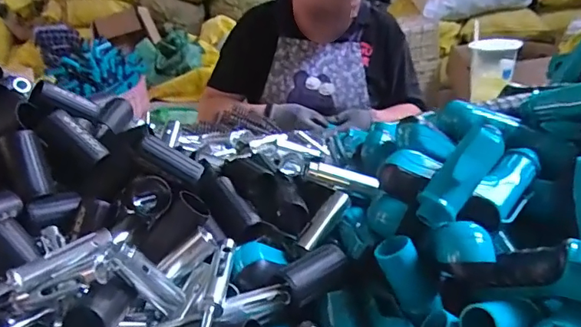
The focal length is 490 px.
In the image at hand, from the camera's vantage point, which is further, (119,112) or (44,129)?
(119,112)

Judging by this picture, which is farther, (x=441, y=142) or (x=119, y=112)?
(x=119, y=112)

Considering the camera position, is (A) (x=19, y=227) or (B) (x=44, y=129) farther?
(B) (x=44, y=129)

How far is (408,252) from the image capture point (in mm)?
372

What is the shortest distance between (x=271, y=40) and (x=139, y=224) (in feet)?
3.49

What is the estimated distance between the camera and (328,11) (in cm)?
126.2

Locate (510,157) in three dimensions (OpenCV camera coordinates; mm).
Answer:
(194, -5, 444)

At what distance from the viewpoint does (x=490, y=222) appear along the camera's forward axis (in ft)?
1.36

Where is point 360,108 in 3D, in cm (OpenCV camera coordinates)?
(18.6, -14.6, 133.0)

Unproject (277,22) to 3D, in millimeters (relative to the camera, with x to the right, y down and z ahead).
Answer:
(-38, -393, 1392)

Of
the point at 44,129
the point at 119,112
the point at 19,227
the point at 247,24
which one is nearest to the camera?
the point at 19,227

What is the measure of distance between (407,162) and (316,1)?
0.90 meters

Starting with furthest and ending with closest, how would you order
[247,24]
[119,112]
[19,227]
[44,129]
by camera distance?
[247,24] → [119,112] → [44,129] → [19,227]

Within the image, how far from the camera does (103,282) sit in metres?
0.35

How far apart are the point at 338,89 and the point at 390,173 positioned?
94.1 centimetres

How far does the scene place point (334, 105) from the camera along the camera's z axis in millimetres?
1328

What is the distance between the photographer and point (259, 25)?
137.8 centimetres

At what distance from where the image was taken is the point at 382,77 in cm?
141.7

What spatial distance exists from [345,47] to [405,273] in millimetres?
1073

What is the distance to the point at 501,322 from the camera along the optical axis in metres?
0.32

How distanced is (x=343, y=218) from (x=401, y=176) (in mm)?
79

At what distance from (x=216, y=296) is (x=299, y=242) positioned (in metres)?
0.11

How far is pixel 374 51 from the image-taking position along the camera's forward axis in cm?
140.3
